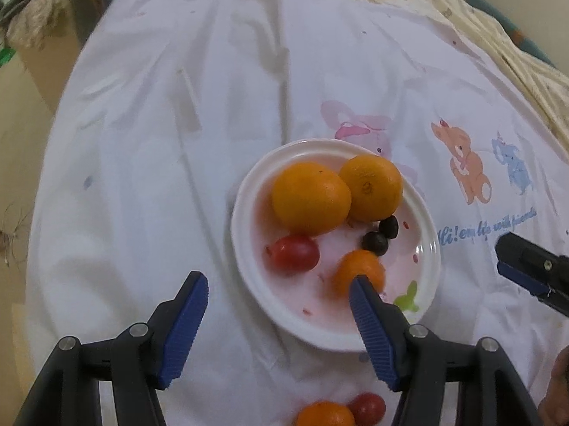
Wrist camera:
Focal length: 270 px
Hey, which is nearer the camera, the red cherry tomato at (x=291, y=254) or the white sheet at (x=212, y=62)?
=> red cherry tomato
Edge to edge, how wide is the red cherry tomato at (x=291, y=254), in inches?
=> 1.5
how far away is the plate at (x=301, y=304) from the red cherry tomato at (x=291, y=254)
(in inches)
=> 1.6
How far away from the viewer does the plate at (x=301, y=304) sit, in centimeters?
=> 19.8
